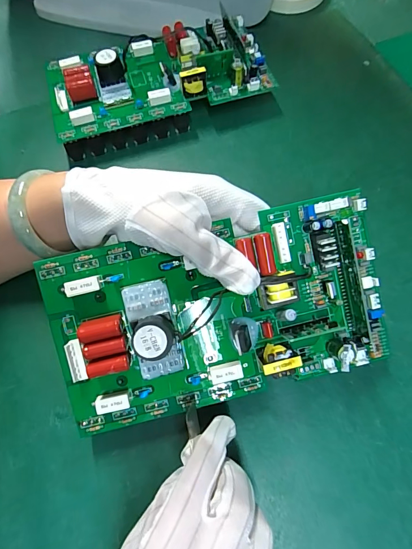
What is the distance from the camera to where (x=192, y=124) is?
1.236ft

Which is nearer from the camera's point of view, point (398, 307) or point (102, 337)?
point (102, 337)

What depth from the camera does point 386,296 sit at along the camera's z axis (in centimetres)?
29.7

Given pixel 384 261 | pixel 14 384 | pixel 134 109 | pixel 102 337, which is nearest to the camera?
pixel 102 337

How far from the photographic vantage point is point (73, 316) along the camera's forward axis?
239mm

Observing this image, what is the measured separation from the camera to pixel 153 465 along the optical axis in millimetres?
257

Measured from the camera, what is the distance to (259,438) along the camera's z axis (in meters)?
0.262

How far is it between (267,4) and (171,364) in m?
0.435

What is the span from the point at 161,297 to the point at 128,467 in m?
0.130

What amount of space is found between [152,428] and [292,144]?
1.004 feet

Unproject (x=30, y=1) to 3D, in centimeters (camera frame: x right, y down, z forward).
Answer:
(-24.1, -37.5, 48.0)

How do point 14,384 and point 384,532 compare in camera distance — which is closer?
point 384,532

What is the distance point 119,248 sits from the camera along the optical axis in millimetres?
238

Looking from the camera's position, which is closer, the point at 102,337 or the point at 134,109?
the point at 102,337

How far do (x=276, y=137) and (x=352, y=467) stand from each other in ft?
1.019

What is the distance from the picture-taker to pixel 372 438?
257 millimetres

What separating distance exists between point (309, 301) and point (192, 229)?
0.339 ft

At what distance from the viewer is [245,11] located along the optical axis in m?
0.423

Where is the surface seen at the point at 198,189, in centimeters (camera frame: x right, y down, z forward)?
(-0.4, -5.4, 22.1)

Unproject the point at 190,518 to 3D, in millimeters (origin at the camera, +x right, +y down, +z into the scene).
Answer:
(-8, 122, 176)

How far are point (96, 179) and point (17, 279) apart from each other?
146 mm

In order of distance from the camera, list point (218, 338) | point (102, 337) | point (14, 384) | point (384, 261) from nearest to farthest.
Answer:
point (102, 337), point (218, 338), point (14, 384), point (384, 261)

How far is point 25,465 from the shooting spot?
25.9 cm
